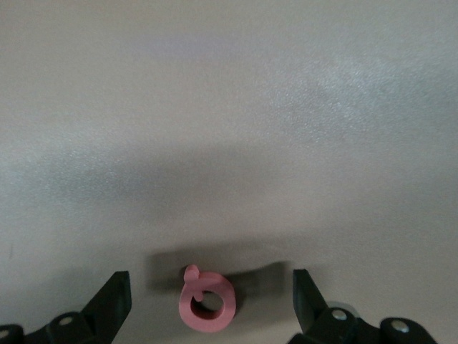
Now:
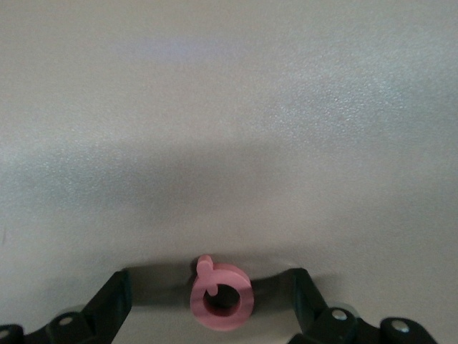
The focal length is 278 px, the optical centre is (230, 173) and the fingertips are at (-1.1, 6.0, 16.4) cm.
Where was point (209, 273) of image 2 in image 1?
[195, 281]
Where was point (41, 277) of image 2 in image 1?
[46, 271]
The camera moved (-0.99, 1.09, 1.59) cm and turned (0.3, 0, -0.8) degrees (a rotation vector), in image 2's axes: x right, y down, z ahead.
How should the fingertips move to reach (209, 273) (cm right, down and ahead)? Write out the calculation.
Same point in image 1: (195, 281)
Lens distortion: small
Corrected for the turn = (195, 281) rotated by (-0.3, 0, 0.8) degrees = (193, 282)
Shift in x = 193 − 209 = -16 px
Pixels from centre = 193 − 230 = -37 px
Depth = (focal length × move right − pixels from centre × move ahead) / shift = (278 × (-0.99) − (-37) × 1.59) / (-16) = (-275.22 − (-58.83)) / (-16) = -216.39 / (-16) = 13.5 cm
Right of the camera = (x − centre x) × depth / focal length = (209 − 230) × 13.5 / 278 = -1.0 cm
Down from the camera = (y − centre y) × depth / focal length = (273 − 173) × 13.5 / 278 = 4.9 cm
Offset = (right, down, depth) − fingertips = (-1.0, 4.9, 13.5) − (-1.1, 6.0, 16.4) = (0.1, -1.1, -2.9) cm
Between the fingers? maybe
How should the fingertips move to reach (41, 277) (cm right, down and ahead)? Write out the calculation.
Same point in image 1: (46, 271)
Lens distortion: small
Corrected for the turn = (46, 271) rotated by (-0.3, 0, 0.8) degrees = (44, 270)
Shift in y = 270 − 277 = -7 px, too small to triangulate
Depth ≈ 14.8 cm
Right of the camera ≈ -10.2 cm
Down from the camera ≈ 5.6 cm
Offset = (right, down, depth) − fingertips = (-10.2, 5.6, 14.8) − (-1.1, 6.0, 16.4) = (-9.1, -0.4, -1.6) cm
Between the fingers? no
